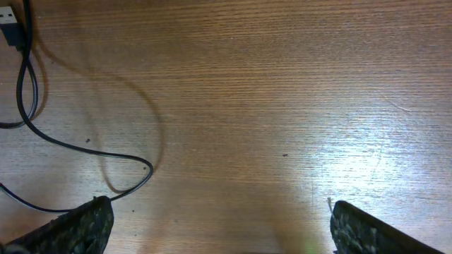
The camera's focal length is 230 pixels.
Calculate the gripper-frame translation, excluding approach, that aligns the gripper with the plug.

181 mm to the left, then 67 mm up

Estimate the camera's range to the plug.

194 mm

